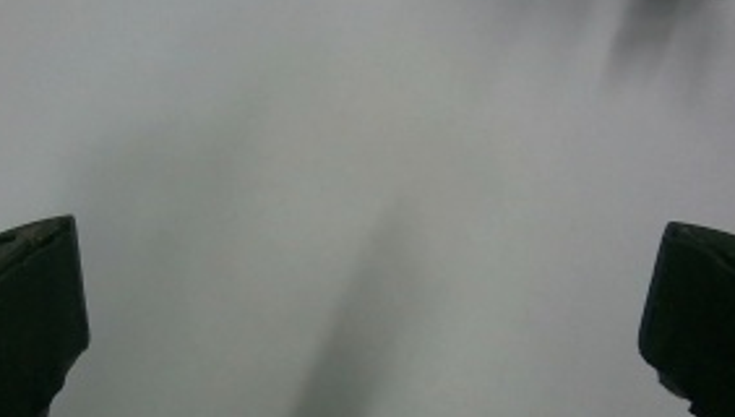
Tell which is farther away: the point at (509,191) or the point at (126,282). Answer: The point at (509,191).
the depth at the point at (663,157)? Round it. Answer: 23 cm.
How much farther into the scene does the point at (710,92) lie than the point at (89,400)? Round it. Answer: 9 cm.
What depth does the camera see the point at (387,243) at? Round it. Answer: 20 cm.
The point at (499,74) — depth? Round it. Answer: 24 cm.
Length of the straight line joining the point at (126,282) and the point at (89,400)? Round it. Answer: 4 cm.
